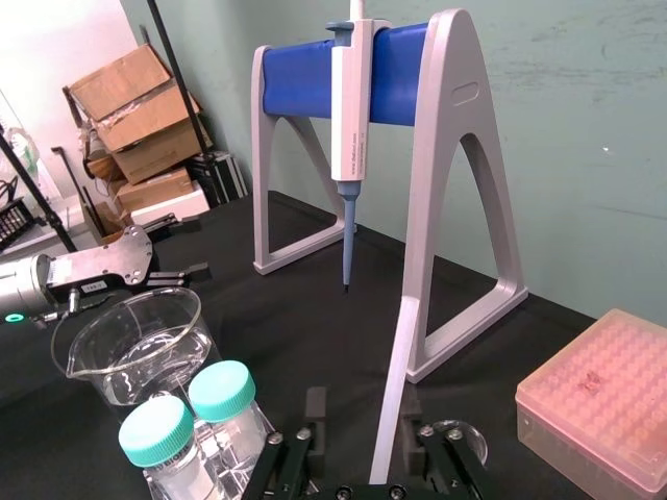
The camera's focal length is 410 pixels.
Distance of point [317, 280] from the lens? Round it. The depth is 52 centimetres.
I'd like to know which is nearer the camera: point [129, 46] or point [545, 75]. That's point [545, 75].
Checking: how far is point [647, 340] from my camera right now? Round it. Looks like 28 centimetres.
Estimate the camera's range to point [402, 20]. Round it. Maybe 73 centimetres.
